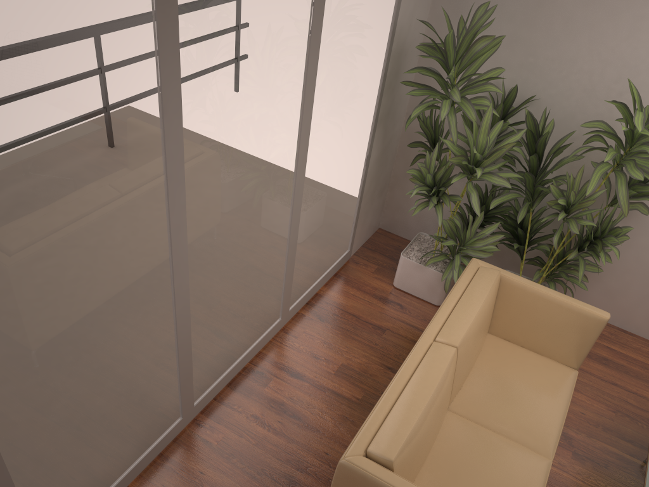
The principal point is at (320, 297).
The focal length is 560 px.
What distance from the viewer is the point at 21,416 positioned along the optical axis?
201 cm

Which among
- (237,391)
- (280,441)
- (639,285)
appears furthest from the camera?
(639,285)

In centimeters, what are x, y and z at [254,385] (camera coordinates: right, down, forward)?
(-42, 56, 355)

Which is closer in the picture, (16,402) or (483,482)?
(16,402)

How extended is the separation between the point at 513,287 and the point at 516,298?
0.08 meters

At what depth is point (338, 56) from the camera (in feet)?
9.84

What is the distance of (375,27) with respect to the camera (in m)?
3.25

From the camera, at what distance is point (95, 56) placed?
64.9 inches

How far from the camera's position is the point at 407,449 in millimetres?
2383

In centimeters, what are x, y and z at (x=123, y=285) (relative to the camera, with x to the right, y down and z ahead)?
(-78, -5, 221)

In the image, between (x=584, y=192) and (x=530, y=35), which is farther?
(x=530, y=35)

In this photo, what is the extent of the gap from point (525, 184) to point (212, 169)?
85.0 inches

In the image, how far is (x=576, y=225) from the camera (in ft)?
10.9

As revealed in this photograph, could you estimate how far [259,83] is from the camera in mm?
2450

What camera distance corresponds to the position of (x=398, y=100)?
412cm

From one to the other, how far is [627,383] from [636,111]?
77.4 inches

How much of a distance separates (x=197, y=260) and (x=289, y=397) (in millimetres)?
1267

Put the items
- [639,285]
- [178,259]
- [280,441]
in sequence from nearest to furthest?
[178,259] < [280,441] < [639,285]

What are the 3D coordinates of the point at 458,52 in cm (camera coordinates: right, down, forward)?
(82, -145, 331)

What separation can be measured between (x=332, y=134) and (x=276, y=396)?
5.38 ft

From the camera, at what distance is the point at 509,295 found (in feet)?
11.3

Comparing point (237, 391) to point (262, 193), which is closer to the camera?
point (262, 193)

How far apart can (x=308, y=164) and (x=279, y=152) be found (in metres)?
0.39
